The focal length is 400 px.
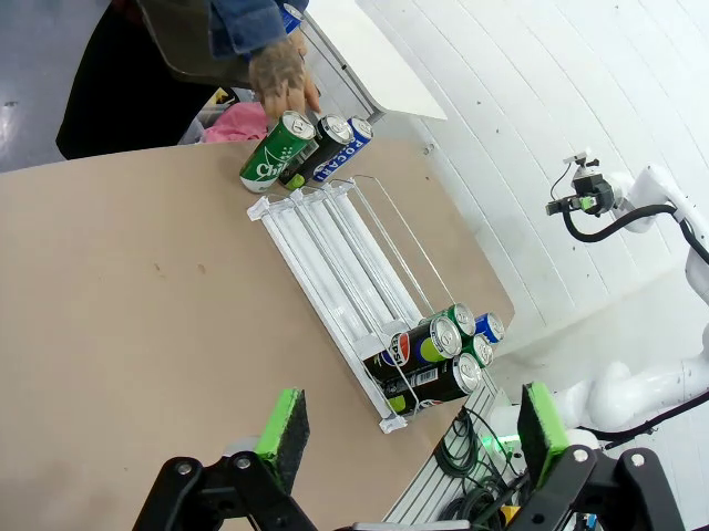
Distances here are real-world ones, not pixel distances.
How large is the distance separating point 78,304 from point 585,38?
1.858 meters

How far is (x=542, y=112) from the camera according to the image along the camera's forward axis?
150.8 cm

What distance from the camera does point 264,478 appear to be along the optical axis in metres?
0.094

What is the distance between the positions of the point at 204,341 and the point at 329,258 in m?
0.252

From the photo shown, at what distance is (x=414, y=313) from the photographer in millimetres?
709

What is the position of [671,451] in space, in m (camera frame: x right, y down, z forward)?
(1.574, 0.897, 1.388)

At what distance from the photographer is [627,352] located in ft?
5.247

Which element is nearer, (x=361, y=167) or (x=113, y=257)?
(x=113, y=257)

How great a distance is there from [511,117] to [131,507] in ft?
5.980

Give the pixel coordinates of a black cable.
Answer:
[596,237]

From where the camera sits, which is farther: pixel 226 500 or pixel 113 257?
pixel 113 257

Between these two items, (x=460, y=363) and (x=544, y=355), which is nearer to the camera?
(x=460, y=363)

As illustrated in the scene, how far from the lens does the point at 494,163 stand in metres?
1.709

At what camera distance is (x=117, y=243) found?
0.396 metres

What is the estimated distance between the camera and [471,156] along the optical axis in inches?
69.39

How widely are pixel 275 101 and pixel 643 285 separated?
1721 mm

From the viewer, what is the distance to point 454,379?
0.478m

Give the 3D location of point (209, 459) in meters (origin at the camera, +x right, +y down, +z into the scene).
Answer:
(-0.148, 0.195, 0.365)
